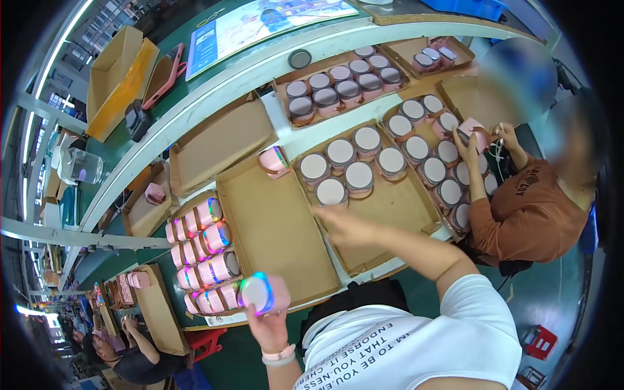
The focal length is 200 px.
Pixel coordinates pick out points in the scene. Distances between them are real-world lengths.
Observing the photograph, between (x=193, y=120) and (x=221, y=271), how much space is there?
0.496 m

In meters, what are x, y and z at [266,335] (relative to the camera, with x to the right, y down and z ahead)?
(-0.080, 0.271, 0.336)

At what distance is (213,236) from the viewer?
62.8 centimetres

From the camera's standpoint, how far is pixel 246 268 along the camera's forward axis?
637 millimetres

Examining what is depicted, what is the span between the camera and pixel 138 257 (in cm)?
80.5

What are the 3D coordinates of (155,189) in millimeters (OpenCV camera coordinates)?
(-707, -56, 747)

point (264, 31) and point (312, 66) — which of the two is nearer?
point (264, 31)

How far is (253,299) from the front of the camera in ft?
1.253

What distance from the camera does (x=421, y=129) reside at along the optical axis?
1.895ft

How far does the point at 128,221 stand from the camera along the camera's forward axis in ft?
2.829

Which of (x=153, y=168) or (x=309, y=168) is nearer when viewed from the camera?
(x=309, y=168)

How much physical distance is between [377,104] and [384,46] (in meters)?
0.333

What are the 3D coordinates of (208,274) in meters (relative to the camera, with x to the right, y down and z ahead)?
(-0.333, 0.250, 0.596)

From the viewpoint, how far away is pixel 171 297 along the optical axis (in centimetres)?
73.0

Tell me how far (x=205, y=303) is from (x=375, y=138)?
0.806 meters

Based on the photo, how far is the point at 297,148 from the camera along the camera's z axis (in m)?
0.711

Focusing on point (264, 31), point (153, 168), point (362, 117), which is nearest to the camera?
point (264, 31)

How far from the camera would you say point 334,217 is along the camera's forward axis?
414 millimetres

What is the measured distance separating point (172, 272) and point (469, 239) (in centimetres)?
129.7

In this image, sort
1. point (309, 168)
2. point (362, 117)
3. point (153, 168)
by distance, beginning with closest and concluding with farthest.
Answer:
point (309, 168)
point (362, 117)
point (153, 168)

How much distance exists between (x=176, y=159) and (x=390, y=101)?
1.007 metres

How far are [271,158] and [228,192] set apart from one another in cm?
23.7
